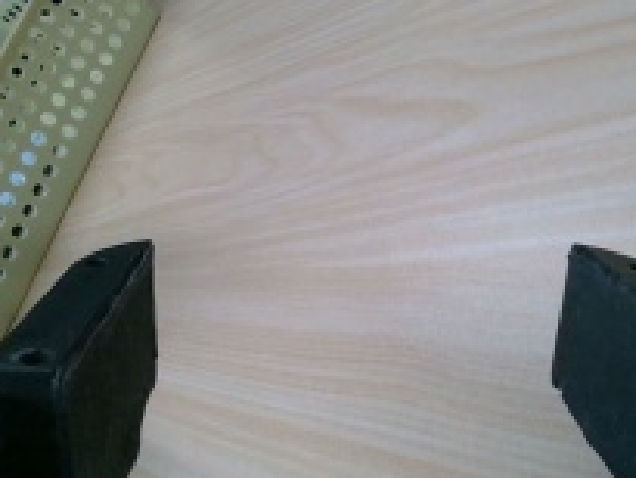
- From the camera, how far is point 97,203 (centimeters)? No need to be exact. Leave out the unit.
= 41
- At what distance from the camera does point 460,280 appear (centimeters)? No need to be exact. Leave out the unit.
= 18
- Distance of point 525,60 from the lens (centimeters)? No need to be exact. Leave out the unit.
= 20
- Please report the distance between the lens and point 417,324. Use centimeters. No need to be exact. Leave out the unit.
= 19
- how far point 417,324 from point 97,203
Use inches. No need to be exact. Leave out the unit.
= 11
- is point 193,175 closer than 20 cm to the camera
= no
